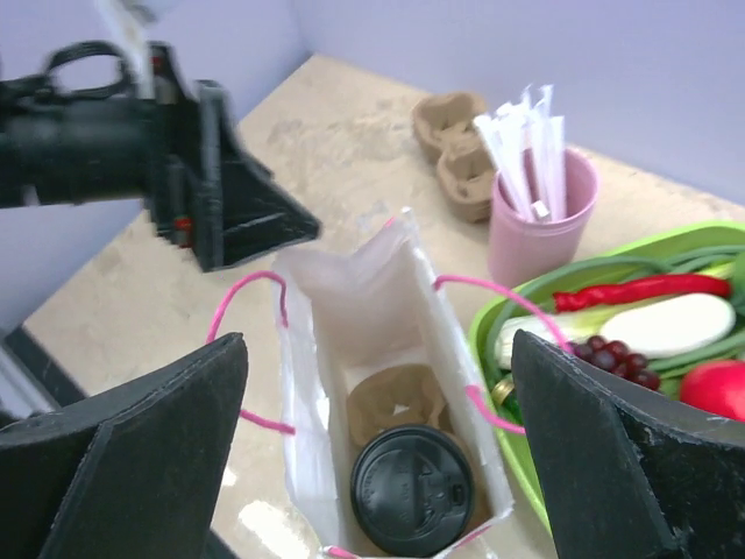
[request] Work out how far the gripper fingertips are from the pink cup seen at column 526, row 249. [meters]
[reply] Around 0.379 m to the pink cup seen at column 526, row 249.
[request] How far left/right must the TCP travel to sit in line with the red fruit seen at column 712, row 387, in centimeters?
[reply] Roughly 29.3 cm right.
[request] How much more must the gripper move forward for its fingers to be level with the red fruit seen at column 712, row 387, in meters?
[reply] Something like 0.105 m.
